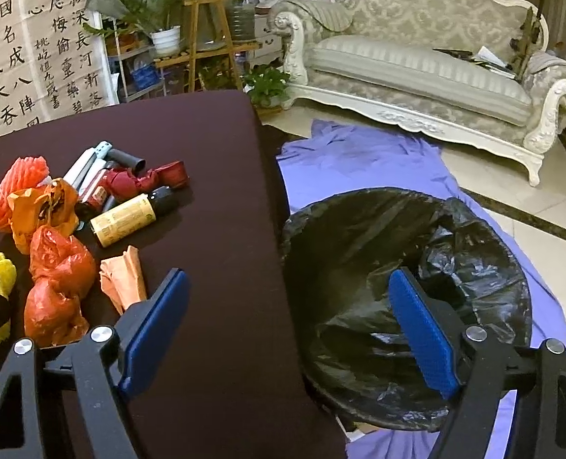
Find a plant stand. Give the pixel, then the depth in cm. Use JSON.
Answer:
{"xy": [193, 39], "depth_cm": 116.2}

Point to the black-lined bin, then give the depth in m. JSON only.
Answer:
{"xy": [352, 286], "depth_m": 0.402}

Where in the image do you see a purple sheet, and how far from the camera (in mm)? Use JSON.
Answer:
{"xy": [369, 156], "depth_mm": 1400}

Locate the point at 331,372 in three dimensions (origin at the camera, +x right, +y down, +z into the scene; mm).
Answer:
(57, 177, 341)

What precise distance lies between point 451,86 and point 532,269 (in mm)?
927

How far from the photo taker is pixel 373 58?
132.6 centimetres

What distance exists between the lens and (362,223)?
365 millimetres

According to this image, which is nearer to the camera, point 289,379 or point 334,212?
point 289,379

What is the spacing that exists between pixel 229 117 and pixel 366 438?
66.5 centimetres

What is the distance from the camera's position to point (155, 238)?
211 millimetres

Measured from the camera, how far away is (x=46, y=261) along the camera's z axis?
0.484ft

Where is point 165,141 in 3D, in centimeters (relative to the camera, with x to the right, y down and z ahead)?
(-13.4, -9.6, 31.4)

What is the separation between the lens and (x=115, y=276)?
0.559 feet

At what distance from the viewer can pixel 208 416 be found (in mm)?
127

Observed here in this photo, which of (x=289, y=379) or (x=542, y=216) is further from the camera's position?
(x=542, y=216)

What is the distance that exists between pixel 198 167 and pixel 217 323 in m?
0.165

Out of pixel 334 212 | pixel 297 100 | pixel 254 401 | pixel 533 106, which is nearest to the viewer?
pixel 254 401

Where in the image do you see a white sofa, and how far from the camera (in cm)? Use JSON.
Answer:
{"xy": [427, 73], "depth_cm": 122.1}

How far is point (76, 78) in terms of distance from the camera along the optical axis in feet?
3.029

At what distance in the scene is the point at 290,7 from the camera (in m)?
1.386

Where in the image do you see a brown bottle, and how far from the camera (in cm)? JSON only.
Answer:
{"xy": [125, 218], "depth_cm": 20.0}

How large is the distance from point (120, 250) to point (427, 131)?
1604 millimetres
